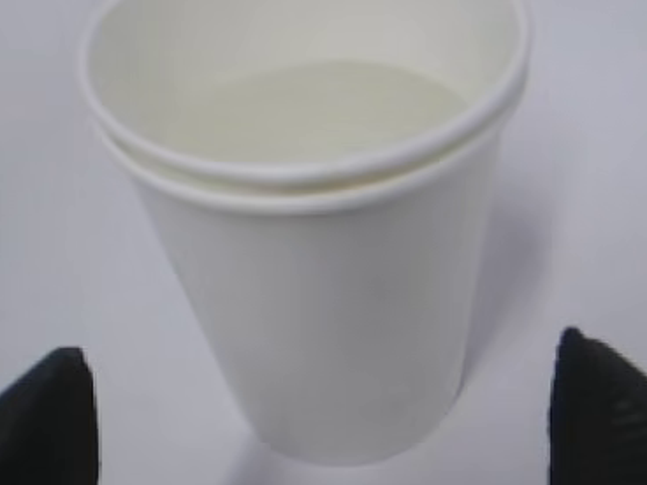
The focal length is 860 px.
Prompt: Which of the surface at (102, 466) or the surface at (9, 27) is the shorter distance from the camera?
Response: The surface at (102, 466), I think.

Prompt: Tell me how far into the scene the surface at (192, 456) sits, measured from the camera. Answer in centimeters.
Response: It's 18.9 cm away.

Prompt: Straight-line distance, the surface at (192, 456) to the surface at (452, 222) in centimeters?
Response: Roughly 8.6 cm in a straight line.

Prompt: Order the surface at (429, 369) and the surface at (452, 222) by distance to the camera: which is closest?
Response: The surface at (452, 222) is the nearer one.

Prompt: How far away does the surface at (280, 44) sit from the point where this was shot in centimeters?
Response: It's roughly 17.8 cm from the lens.

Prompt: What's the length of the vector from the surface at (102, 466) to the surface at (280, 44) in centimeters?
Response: About 9.8 cm.

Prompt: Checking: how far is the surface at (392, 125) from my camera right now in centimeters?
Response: 18.1 cm or so.

